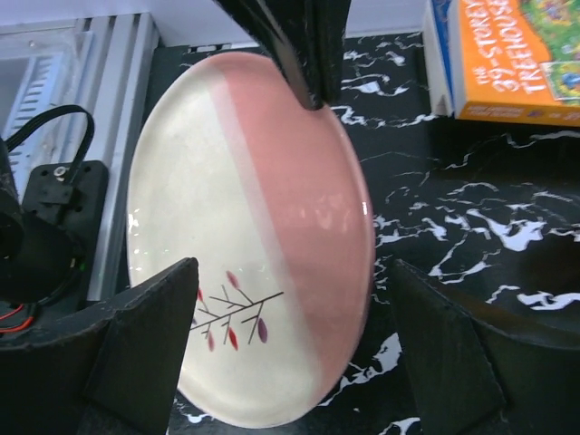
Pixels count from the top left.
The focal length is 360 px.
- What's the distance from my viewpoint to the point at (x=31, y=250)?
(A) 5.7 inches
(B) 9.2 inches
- B
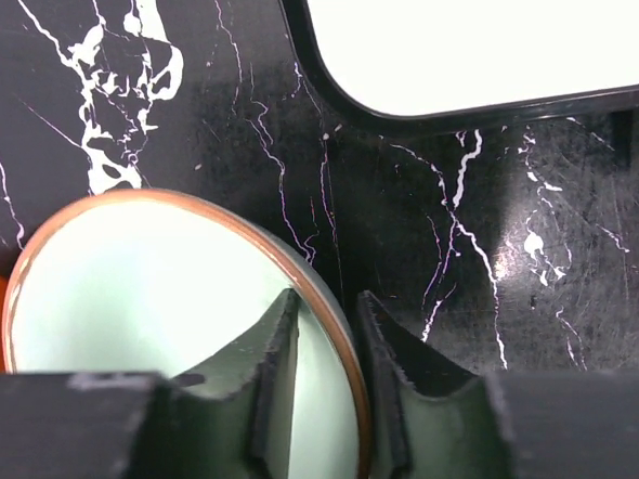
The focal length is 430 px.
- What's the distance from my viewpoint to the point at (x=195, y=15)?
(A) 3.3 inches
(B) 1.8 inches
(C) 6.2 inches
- C
